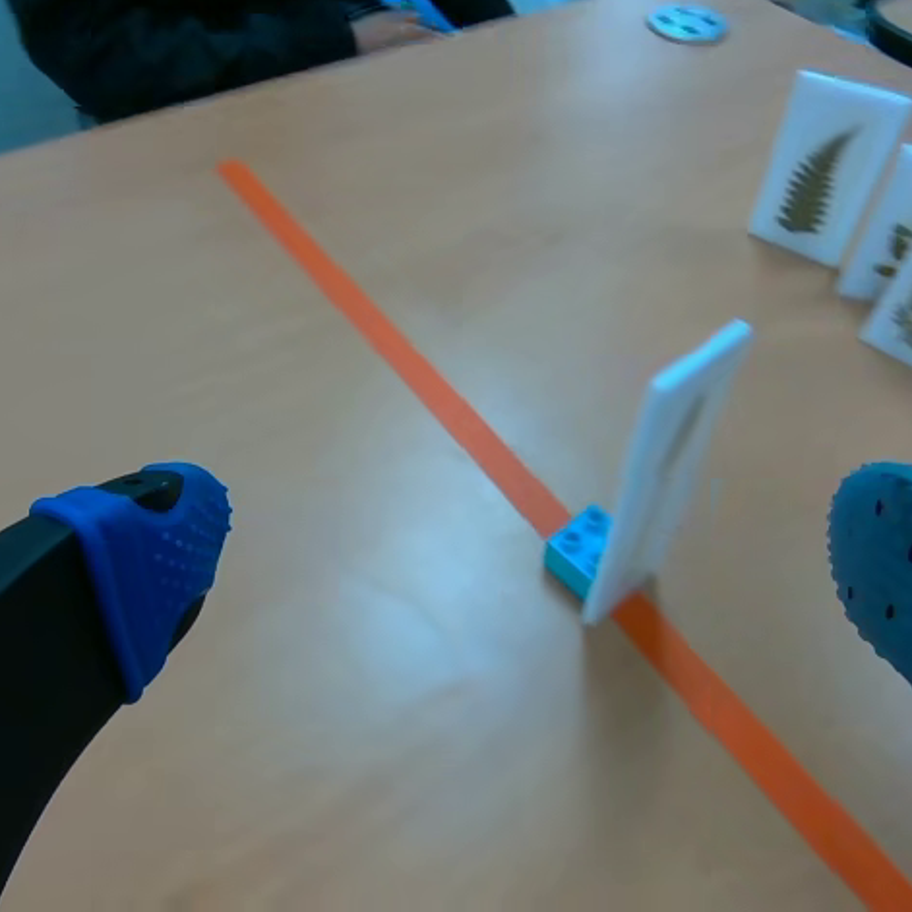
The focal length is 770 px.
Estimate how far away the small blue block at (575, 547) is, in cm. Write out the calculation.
True span ≈ 3.7 cm
Edge pixels: (562, 584), (591, 506)
Apparent span = √((591 - 562)² + (584 - 506)²) = 83 px
Depth = focal length × true span / apparent span = 770 × 3.7 / 83 = 34.3 cm
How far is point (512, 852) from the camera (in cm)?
27.7
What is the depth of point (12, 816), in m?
0.07
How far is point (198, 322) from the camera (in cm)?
43.7
